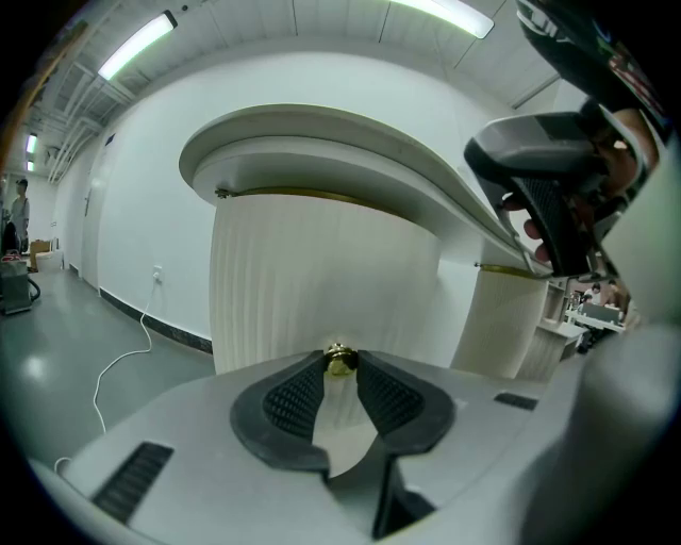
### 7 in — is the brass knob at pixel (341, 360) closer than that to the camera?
Yes

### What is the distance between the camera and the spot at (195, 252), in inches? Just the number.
26.5

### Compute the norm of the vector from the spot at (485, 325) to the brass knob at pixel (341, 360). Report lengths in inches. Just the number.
24.5

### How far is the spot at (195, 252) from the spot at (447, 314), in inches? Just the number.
55.1

